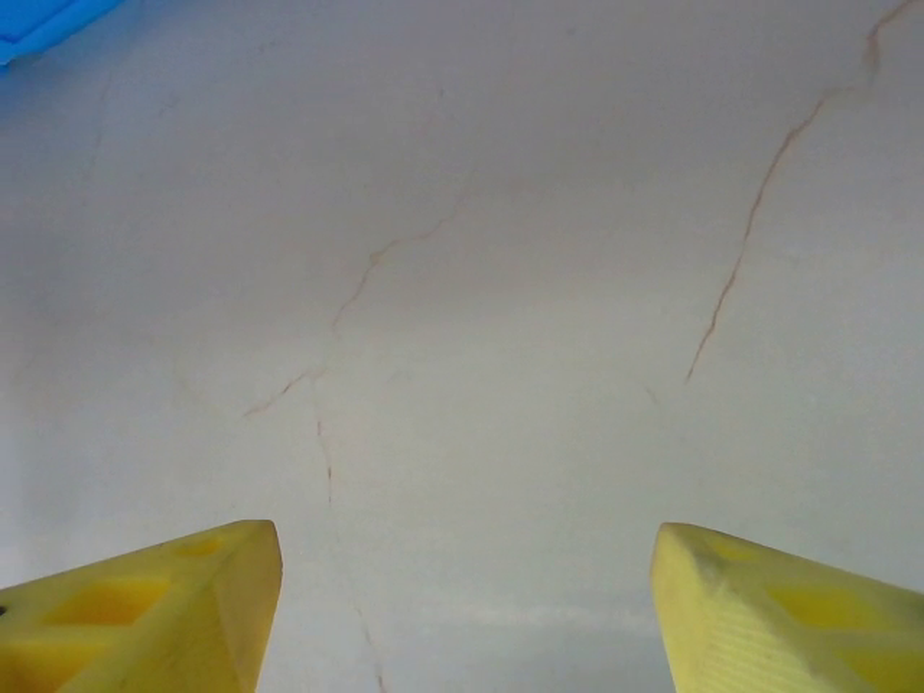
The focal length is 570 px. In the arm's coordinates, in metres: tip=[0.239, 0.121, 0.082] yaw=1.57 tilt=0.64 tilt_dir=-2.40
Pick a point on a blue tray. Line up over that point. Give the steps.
Blue tray: at (33, 25)
Going straight down, the gripper lands at: (581, 465)
Offset right in the image: about -0.211 m
Offset up in the image: about 0.159 m
Image right, in the arm's axes = (cos(yaw), sin(yaw)) = (cos(1.57), sin(1.57)) = (0.001, 1.000)
Image up, in the arm's axes = (-sin(yaw), cos(yaw)) = (-1.000, 0.001)
Move = offset right * image right + offset up * image up = -0.211 * (0.001, 1.000) + 0.159 * (-1.000, 0.001) = (-0.159, -0.211) m
Target = tip + move = (0.239, 0.121) + (-0.159, -0.211) = (0.080, -0.090) m
Length of the move = sqrt((-0.159)^2 + (-0.211)^2) = 0.264 m
Lined up before the move (within 0.02 m)? 0.264 >= 0.02, so no
